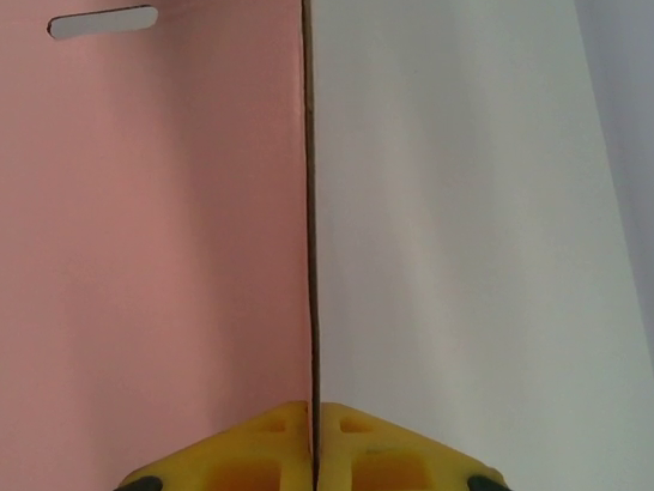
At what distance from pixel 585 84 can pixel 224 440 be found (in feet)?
1.426

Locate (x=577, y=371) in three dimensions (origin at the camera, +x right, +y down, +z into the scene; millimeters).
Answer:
(180, 91, 340)

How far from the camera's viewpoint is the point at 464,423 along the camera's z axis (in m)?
0.266

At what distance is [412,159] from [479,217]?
0.063 m

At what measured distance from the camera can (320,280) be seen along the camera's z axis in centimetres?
22.2

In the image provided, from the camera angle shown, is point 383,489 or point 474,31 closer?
point 383,489

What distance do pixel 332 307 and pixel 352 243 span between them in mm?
34

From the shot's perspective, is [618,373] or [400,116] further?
[618,373]

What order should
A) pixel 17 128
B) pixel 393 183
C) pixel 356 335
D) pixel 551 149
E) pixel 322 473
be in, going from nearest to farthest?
pixel 322 473 < pixel 17 128 < pixel 356 335 < pixel 393 183 < pixel 551 149

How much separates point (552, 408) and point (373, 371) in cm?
15.9

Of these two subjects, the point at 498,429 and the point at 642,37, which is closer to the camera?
the point at 498,429

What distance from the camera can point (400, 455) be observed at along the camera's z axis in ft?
0.233

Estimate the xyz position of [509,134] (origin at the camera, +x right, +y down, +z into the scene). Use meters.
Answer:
(0.126, -0.077, 0.328)

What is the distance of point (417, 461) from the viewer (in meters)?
0.070

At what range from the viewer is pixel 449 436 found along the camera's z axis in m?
0.258

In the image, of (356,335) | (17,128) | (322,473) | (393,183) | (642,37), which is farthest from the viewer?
(642,37)

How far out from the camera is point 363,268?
0.780ft

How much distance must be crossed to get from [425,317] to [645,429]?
10.37 inches

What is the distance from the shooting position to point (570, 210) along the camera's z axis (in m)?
0.362

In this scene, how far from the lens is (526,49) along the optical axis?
355mm

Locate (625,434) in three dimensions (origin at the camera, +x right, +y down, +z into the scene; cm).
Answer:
(23.1, 14.6, 36.7)

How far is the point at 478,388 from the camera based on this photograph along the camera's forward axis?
0.276m

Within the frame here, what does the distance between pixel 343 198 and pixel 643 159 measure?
1.139 ft
